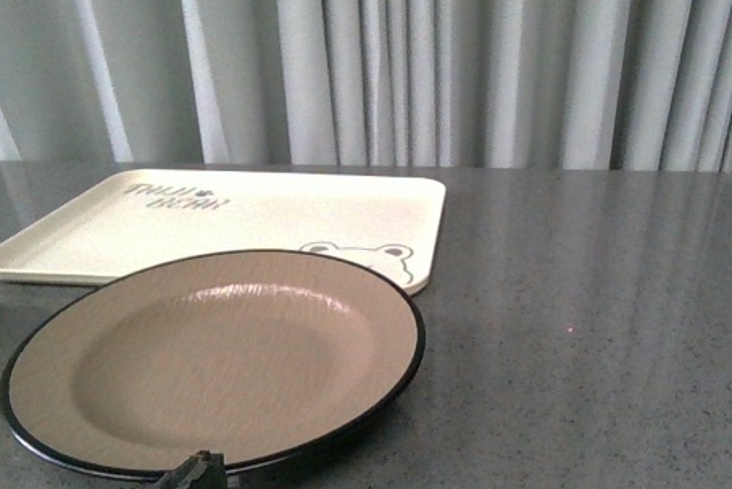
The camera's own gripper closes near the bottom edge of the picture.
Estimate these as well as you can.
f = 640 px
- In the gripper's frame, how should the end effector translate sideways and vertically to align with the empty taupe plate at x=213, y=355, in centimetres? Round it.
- 14 centimetres left; 14 centimetres down
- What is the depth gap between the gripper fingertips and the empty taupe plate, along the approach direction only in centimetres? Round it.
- about 25 centimetres
